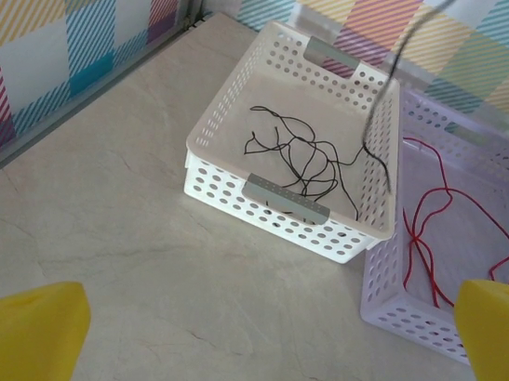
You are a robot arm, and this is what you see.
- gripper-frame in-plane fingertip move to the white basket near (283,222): 1.5 centimeters right; 14.0 centimeters down
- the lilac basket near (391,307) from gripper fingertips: 26.7 centimeters
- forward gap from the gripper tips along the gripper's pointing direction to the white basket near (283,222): 23.3 centimeters
